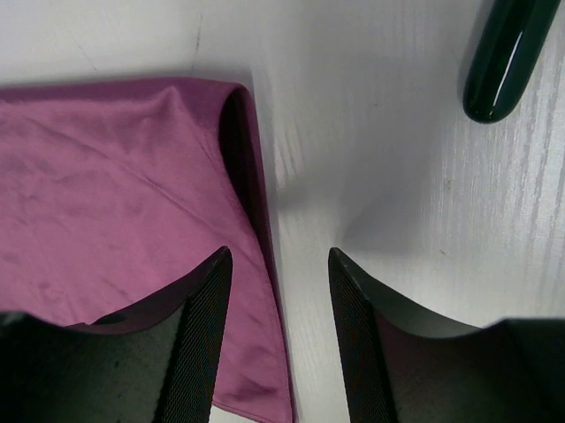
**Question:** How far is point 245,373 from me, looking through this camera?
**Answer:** 23.7 cm

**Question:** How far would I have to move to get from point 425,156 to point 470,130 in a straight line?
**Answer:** 1.6 cm

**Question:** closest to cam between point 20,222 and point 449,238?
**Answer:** Point 449,238

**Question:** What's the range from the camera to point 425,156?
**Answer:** 12.3 cm

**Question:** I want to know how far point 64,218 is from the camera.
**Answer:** 23.9 cm

